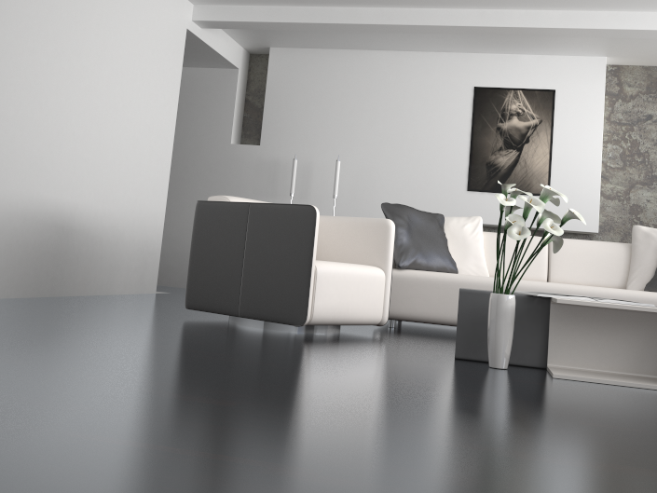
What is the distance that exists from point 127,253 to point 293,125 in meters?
2.53

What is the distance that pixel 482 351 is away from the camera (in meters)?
3.75

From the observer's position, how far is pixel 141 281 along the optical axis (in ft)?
21.5

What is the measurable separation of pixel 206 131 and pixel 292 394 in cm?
627

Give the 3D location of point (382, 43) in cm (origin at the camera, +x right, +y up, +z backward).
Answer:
(52, 193, -768)

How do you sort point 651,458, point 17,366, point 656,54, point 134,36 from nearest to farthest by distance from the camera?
point 651,458, point 17,366, point 134,36, point 656,54

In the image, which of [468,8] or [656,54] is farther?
[656,54]

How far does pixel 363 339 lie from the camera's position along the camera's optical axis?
4333mm

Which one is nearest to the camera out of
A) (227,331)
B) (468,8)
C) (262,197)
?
(227,331)

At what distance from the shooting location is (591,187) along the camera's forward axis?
24.5ft

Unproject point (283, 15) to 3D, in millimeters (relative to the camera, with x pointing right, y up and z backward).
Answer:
(-378, 1953, -6780)

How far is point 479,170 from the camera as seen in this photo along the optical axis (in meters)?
7.69

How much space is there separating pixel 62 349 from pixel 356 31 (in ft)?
15.5

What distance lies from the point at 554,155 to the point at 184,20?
11.7 ft

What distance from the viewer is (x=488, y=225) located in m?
7.87

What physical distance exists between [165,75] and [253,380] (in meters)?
4.54

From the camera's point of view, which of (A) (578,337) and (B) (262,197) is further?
(B) (262,197)

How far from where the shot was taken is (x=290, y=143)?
319 inches

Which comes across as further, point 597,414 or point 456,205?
point 456,205

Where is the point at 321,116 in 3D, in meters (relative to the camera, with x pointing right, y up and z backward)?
(-0.07, 1.29, -8.04)

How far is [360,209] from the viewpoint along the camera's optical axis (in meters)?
7.92

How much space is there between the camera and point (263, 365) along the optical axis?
2.91 metres

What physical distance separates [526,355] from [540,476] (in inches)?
83.3
